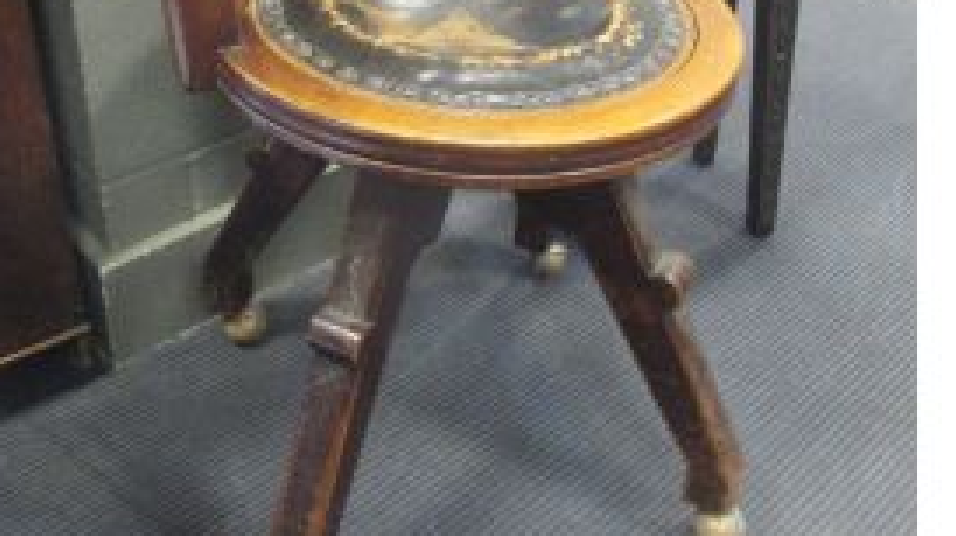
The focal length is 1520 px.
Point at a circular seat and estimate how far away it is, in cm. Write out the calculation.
Pixel: (481, 50)
Edge pixels: (225, 50), (740, 64)
Span in pixels = √((740 - 225)² + (64 - 50)²) = 515 px
Physical span ≈ 40.1 cm
Distance = focal length · physical span / span in pixels = 1520 · 40.1 / 515 = 118.4 cm
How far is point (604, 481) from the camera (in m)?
1.480
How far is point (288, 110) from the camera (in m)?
1.119
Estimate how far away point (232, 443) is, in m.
1.508
